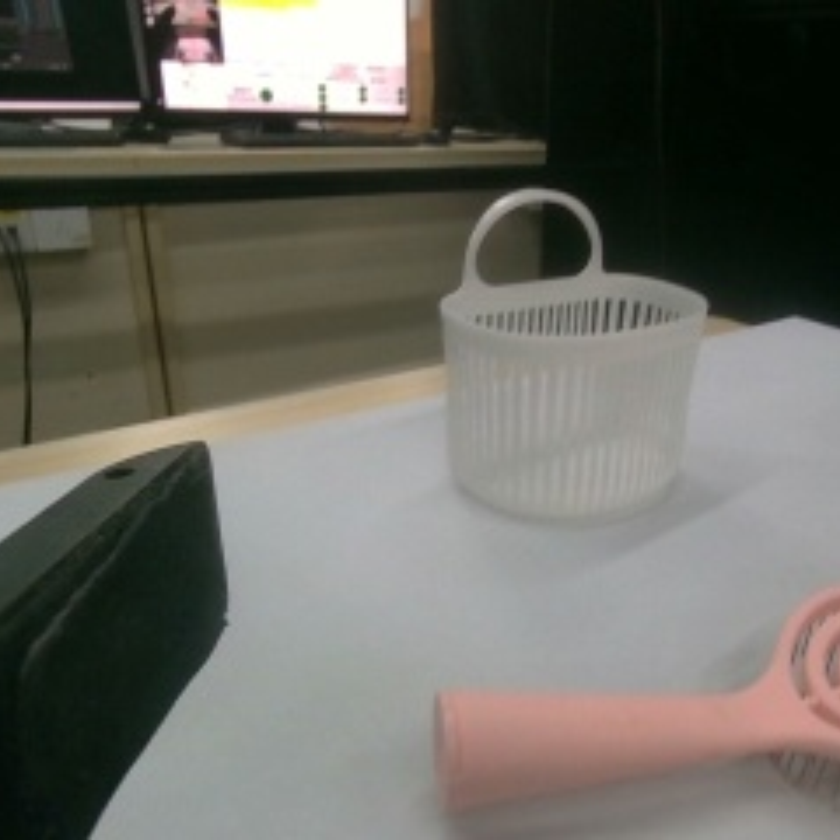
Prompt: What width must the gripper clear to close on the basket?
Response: 11.7 centimeters.

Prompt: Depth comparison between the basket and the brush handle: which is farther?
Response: The basket.

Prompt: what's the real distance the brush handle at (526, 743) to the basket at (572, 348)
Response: 16.5 centimeters.

